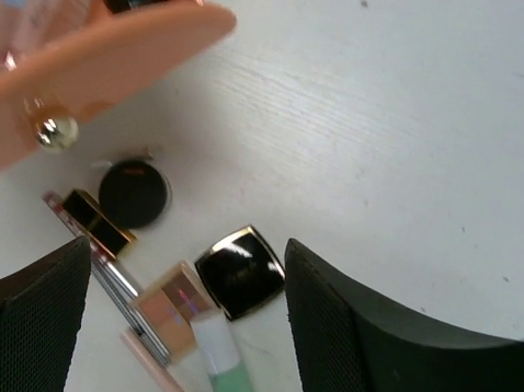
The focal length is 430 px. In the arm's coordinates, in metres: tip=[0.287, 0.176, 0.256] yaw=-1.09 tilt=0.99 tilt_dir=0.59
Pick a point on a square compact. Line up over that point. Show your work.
Square compact: at (241, 273)
Spot straight below the gripper: (241, 241)
Offset right in the image ≈ 0.000 m
Offset up in the image ≈ -0.027 m
Image right, in the arm's axes = (cos(yaw), sin(yaw)) = (cos(-1.09), sin(-1.09)) = (0.462, -0.887)
Image up, in the arm's axes = (-sin(yaw), cos(yaw)) = (0.887, 0.462)
Move = offset right × image right + offset up × image up = 0.000 × (0.462, -0.887) + (-0.027) × (0.887, 0.462) = (-0.024, -0.012) m
New position = tip + move = (0.287, 0.176) + (-0.024, -0.012) = (0.263, 0.164) m
Length of the move = √((-0.024)² + (-0.012)²) = 0.027 m
Lined up before moving (within 0.02 m)? 0.027 ≥ 0.02, so no
